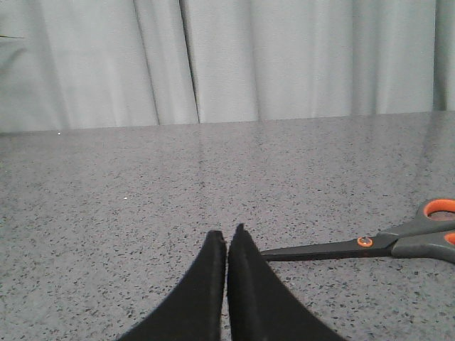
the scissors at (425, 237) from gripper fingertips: 20.4 centimeters.
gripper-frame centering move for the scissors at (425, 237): 14.6 centimeters right, 7.4 centimeters down.
